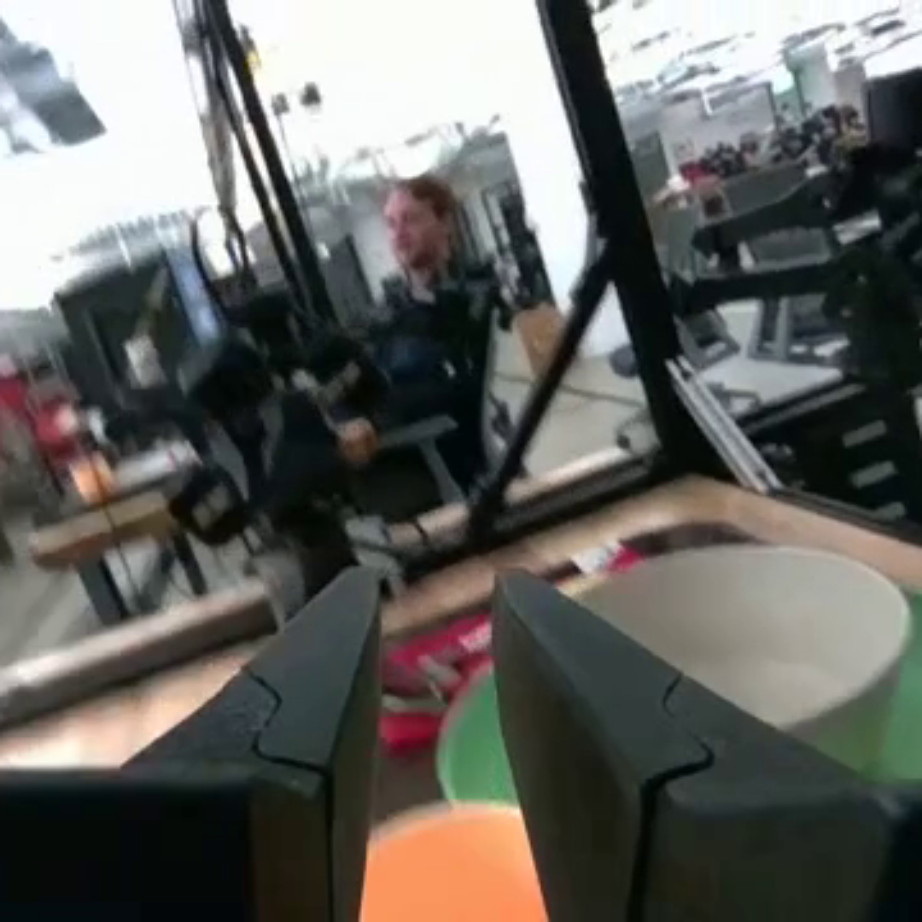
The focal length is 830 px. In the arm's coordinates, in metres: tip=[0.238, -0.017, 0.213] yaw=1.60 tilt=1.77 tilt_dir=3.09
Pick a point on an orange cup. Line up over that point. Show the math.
Orange cup: at (449, 854)
Spot straight below the gripper: below the picture
Gap right in the picture ≈ -0.033 m
Gap up in the picture ≈ 0.156 m
Picture right, in the arm's axes = (cos(yaw), sin(yaw)) = (cos(1.60), sin(1.60)) = (-0.029, 1.000)
Picture up, in the arm's axes = (-sin(yaw), cos(yaw)) = (-1.000, -0.029)
Move = gap right × picture right + gap up × picture up = -0.033 × (-0.029, 1.000) + 0.156 × (-1.000, -0.029) = (-0.155, -0.038) m
Goal = tip + move = (0.238, -0.017) + (-0.155, -0.038) = (0.083, -0.055) m
Length of the move = √((-0.155)² + (-0.038)²) = 0.160 m
Lined up already (within 0.02 m)? 0.160 ≥ 0.02, so no
